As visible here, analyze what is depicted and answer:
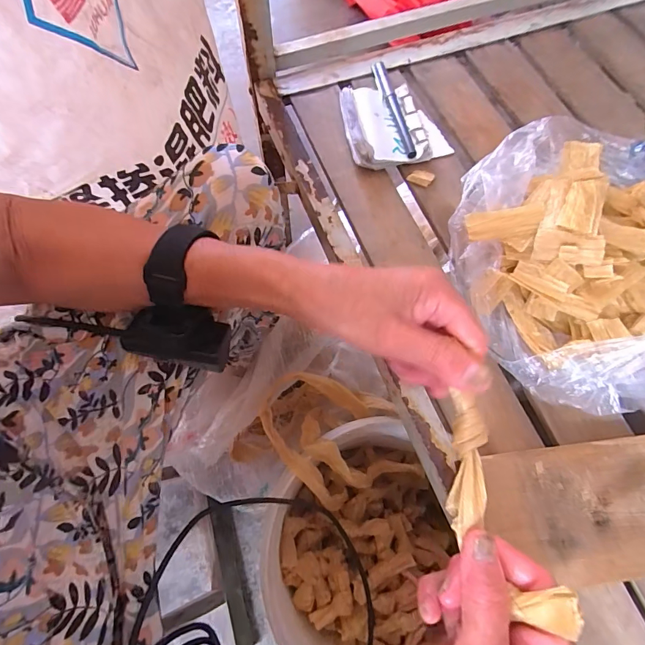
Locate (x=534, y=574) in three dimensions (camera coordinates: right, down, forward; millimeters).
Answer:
(107, 127, 200)

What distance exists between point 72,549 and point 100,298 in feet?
0.530

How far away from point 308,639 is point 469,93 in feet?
2.038

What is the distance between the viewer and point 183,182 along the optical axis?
0.294 metres

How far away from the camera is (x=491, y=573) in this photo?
195mm

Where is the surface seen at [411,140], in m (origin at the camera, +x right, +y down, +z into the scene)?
(0.092, -0.190, 0.409)

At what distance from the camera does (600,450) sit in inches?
11.33

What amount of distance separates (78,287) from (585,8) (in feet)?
2.206

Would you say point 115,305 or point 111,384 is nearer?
point 115,305

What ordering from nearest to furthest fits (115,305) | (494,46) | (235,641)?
(115,305), (494,46), (235,641)

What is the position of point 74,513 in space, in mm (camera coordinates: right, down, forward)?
(-171, 131, 265)

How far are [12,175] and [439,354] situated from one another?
1.123ft

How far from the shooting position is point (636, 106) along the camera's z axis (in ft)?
1.473

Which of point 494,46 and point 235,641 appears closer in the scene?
point 494,46

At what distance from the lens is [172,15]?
0.343m

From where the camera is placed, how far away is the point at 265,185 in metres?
0.310

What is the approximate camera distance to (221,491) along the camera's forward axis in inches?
21.90

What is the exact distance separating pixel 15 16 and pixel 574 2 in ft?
2.026

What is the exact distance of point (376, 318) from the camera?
0.215 metres

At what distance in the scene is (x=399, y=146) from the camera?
405 millimetres

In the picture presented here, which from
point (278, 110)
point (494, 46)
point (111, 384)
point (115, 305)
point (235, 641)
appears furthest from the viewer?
point (235, 641)

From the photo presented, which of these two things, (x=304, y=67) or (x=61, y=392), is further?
(x=304, y=67)

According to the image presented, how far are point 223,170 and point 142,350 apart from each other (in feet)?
0.478
